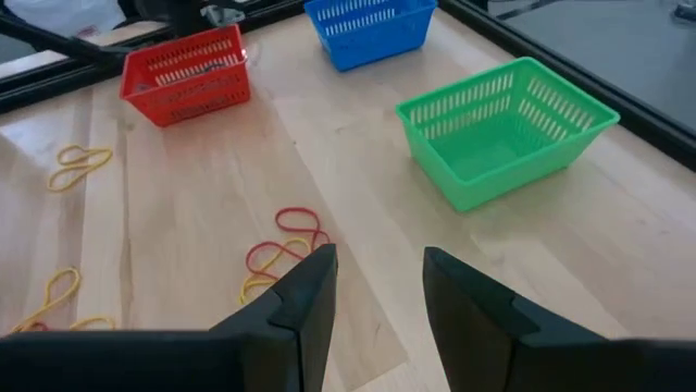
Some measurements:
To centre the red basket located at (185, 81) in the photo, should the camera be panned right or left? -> left
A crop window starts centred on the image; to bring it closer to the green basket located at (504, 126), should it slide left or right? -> right
